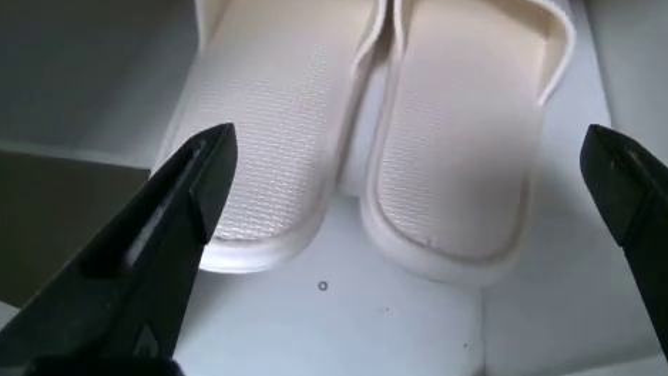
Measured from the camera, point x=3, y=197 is 20.3 cm away.
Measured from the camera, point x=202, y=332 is 35.3 cm away.
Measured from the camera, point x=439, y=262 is 15.8 cm away.
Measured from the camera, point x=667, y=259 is 8.9 cm away.
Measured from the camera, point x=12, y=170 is 20.6 cm away.
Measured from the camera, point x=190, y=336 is 35.3 cm away.
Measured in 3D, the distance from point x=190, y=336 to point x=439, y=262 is 25.2 cm.
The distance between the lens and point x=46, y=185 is 20.4 cm.
